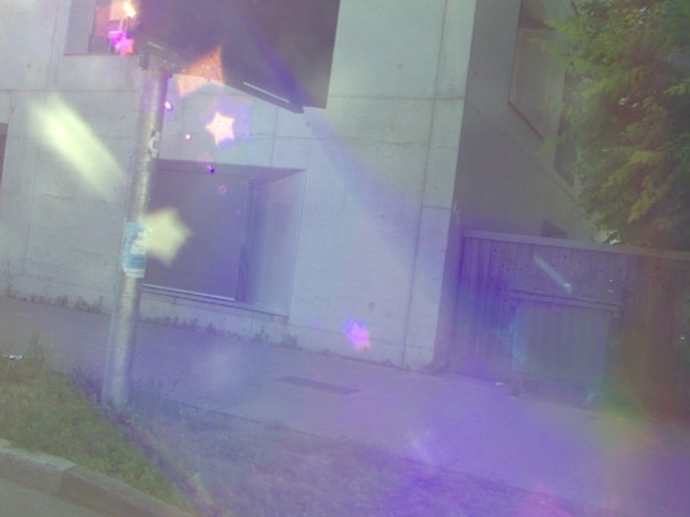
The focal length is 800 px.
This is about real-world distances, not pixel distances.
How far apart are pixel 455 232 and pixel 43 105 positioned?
7.75 metres

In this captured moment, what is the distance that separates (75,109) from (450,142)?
6.73 m

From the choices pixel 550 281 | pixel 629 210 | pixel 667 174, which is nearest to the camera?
pixel 667 174

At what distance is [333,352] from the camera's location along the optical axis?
1137cm

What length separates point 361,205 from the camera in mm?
11332

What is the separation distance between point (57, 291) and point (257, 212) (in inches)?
155

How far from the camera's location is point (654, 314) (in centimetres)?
1046

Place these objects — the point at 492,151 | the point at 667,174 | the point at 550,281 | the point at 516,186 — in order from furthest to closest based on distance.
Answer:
the point at 516,186
the point at 492,151
the point at 550,281
the point at 667,174

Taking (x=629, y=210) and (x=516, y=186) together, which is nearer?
(x=629, y=210)

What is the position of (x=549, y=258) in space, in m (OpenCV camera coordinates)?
(2.66, -0.01, 10.92)

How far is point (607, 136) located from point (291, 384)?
411cm

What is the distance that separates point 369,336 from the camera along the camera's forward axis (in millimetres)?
11185

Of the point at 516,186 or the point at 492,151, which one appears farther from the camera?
the point at 516,186

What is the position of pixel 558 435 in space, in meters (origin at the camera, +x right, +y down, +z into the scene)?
(1.97, 1.60, 7.78)

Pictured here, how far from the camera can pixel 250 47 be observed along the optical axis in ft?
20.3

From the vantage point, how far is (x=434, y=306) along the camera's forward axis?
1085cm

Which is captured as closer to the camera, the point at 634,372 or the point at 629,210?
the point at 629,210

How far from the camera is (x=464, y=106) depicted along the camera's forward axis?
10850mm

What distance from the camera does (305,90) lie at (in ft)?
22.6

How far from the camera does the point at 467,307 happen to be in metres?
11.3

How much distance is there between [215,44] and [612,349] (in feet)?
19.9

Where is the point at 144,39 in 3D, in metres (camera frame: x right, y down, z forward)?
(-1.40, -1.48, 5.40)

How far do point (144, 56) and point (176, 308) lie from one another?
6.81 meters
